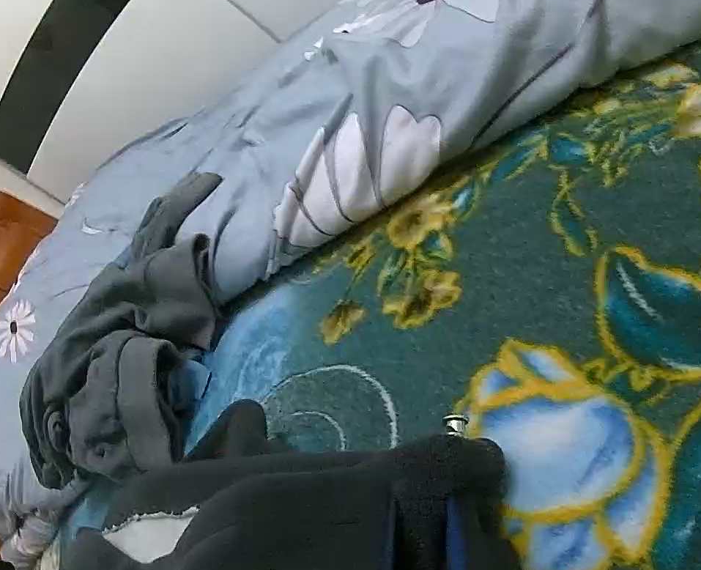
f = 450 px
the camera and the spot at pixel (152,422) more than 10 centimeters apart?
yep

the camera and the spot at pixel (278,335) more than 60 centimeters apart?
nope

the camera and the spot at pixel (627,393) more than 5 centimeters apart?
yep

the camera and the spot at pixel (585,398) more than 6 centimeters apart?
yep

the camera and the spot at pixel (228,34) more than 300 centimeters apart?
nope

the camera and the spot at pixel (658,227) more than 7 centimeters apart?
yep

